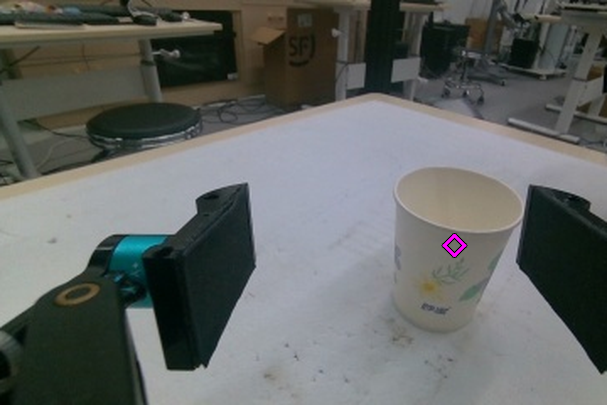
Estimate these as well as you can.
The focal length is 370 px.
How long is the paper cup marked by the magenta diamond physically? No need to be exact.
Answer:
10 cm
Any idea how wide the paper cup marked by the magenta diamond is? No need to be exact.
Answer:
6 cm
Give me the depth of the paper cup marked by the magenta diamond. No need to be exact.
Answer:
18 cm
